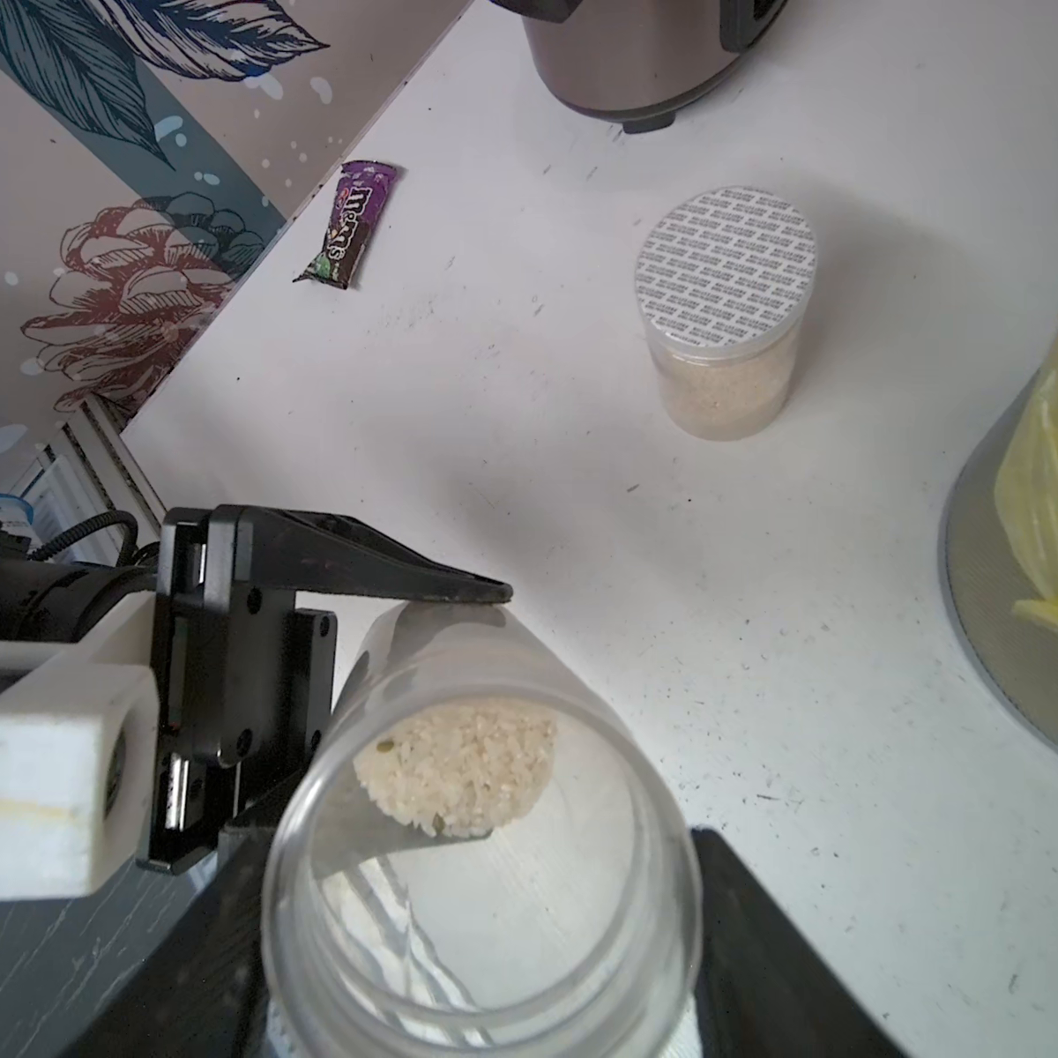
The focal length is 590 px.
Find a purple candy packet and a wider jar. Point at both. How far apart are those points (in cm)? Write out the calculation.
Purple candy packet: pixel (367, 178), depth ≈ 54.6 cm
Wider jar: pixel (726, 266), depth ≈ 29.1 cm
Difference in the image plane ≈ 28.7 cm
Depth difference = 54.6 − 29.1 = 25.5 cm
Total distance = √(difference in the image plane² + depth difference²) = √(28.7² + 25.5²) = 38.4 cm
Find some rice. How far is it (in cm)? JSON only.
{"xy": [455, 773], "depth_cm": 16.2}
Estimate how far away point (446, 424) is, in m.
0.472
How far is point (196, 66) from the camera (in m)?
0.529
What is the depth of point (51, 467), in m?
0.630
